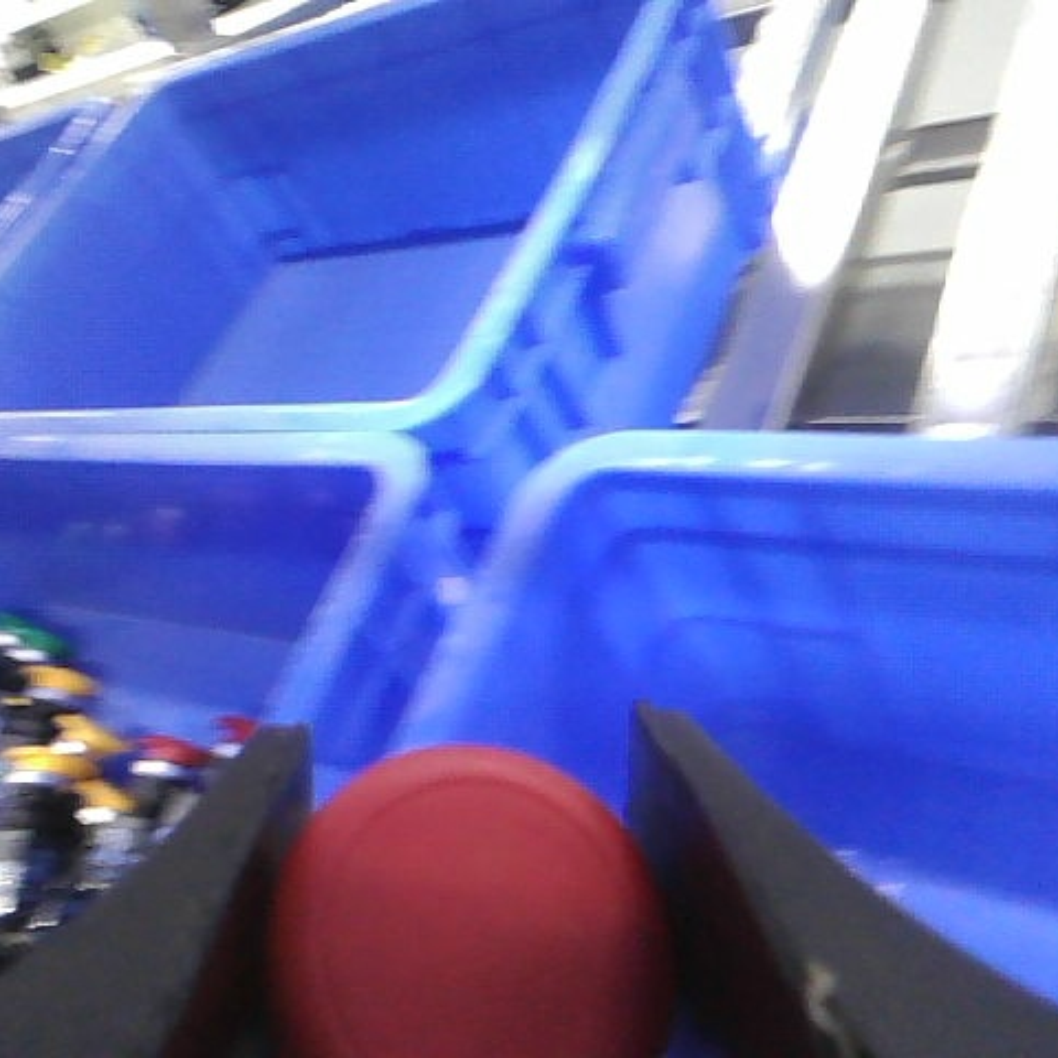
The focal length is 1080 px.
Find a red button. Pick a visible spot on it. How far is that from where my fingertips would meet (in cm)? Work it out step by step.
Where the fingertips would meet: pixel (476, 801), depth ≈ 11.7 cm
Red button: pixel (477, 907), depth ≈ 9.6 cm
Forward = object depth − fingertip depth = 9.6 − 11.7 = -2.1 cm
Right of the fingertips ≈ 0.0 cm
Down from the fingertips ≈ 0.4 cm
Distance = √(forward² + right² + down²) = √((-2.1)² + 0.0² + 0.4²) = 2.1 cm
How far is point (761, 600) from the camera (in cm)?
34.6
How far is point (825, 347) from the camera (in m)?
0.529
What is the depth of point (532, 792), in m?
0.102
